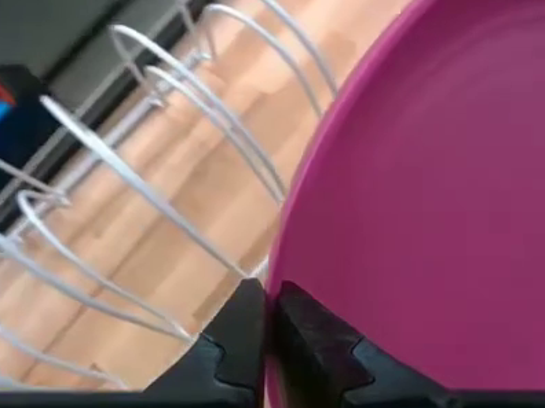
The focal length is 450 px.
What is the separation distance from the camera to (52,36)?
5.604ft

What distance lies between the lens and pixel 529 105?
0.137 m

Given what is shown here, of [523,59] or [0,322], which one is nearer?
[523,59]

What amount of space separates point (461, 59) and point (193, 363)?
0.108m

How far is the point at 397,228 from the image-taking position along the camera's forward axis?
132mm

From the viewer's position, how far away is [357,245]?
12.6 centimetres

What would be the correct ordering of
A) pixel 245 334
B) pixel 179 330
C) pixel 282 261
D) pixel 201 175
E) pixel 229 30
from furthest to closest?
1. pixel 229 30
2. pixel 201 175
3. pixel 179 330
4. pixel 282 261
5. pixel 245 334

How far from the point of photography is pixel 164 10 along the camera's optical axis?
165.7 cm

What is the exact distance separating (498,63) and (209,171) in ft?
1.138

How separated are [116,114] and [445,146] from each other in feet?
1.430

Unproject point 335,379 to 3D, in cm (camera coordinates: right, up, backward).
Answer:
(0.9, -2.5, -6.2)

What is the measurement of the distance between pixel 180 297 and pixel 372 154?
32.6cm

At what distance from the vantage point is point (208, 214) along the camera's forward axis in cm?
43.8

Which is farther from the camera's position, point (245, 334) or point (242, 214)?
point (242, 214)

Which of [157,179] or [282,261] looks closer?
[282,261]

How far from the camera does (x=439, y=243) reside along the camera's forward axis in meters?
0.139

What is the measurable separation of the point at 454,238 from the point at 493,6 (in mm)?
64

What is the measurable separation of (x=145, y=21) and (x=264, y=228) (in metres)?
1.500

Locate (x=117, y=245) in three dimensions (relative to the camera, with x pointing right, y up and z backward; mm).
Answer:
(-159, -42, -442)

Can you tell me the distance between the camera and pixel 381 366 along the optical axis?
6.6 cm

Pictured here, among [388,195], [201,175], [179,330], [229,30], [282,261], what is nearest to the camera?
[282,261]

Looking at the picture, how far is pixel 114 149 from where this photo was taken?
481 mm

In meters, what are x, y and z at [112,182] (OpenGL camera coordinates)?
(-0.173, 0.024, -0.467)
